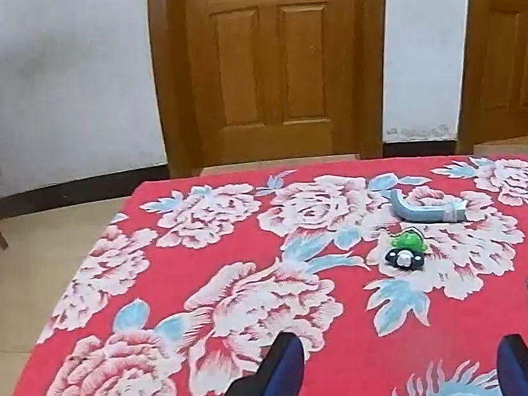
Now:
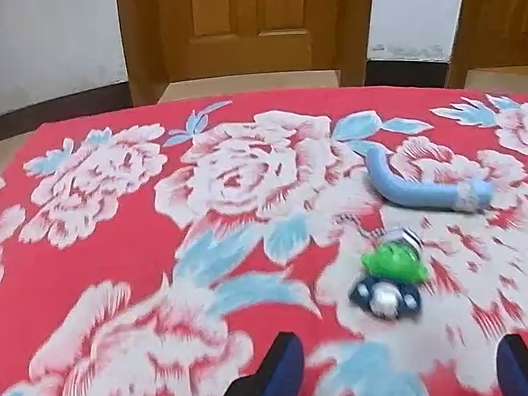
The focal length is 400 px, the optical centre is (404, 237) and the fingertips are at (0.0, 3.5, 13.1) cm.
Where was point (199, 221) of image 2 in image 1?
[292, 233]
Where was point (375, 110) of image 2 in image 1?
[394, 172]
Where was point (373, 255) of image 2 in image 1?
[396, 240]
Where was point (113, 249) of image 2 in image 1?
[237, 248]
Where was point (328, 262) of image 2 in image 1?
[372, 248]
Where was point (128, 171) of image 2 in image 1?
[234, 209]
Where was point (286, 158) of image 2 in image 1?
[340, 201]
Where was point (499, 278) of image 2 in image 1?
[470, 252]
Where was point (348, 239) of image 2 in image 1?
[382, 238]
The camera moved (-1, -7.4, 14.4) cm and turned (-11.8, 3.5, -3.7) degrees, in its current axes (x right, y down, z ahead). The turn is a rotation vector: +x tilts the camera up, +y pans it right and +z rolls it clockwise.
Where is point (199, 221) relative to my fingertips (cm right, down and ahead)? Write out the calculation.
Match in image 1: (292, 233)
Lens distortion: significant, but it mostly cancels in the depth
Without the rotation = (292, 233) rotated by (11.8, -3.5, 3.7) degrees = (265, 140)
Parallax in y = 140 - 221 = -81 px
Pixels from centre = 140 - 237 = -97 px
Depth = (focal length × move down - pixels from centre × move ahead) / parallax = (400 × (-7.4) - (-97) × 14.4) / (-81) = (-2960 - (-1396.8)) / (-81) = -1563.2 / (-81) = 19.3 cm
Right of the camera ≈ -10.9 cm
Down from the camera ≈ -0.9 cm
From the fingertips = (right, down, depth) - fingertips = (-10.9, -0.9, 19.3) - (0.0, 3.5, 13.1) = (-10.9, -4.4, 6.2) cm
If I closed now, would that point be between the fingertips? no
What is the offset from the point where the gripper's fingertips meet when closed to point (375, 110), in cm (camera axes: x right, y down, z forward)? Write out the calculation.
Match in image 1: (394, 172)
Lens distortion: too large to triangulate
Depth by eye ≈ 30.1 cm
Right of the camera ≈ -2.2 cm
Down from the camera ≈ -9.9 cm
From the fingertips = (right, down, depth) - fingertips = (-2.2, -9.9, 30.1) - (0.0, 3.5, 13.1) = (-2.2, -13.4, 17.0) cm
If I closed now, would that point be between the fingertips? no
